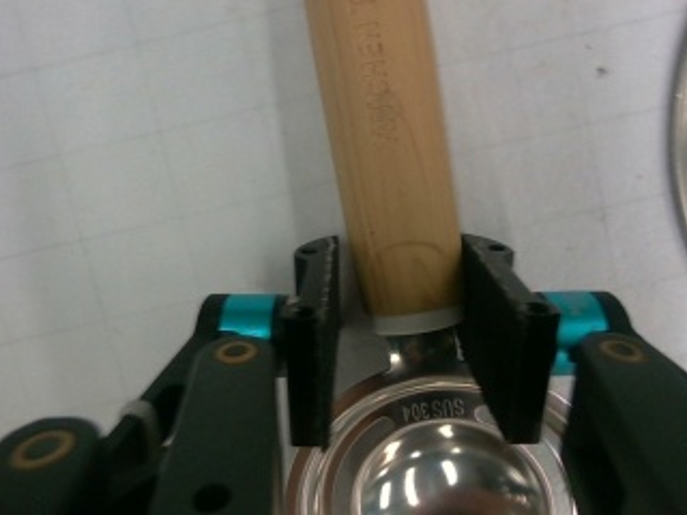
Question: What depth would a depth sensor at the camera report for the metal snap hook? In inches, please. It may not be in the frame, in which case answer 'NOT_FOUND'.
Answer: NOT_FOUND

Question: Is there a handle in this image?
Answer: yes

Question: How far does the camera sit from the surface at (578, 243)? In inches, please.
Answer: 4.1 inches

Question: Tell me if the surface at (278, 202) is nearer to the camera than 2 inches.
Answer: no

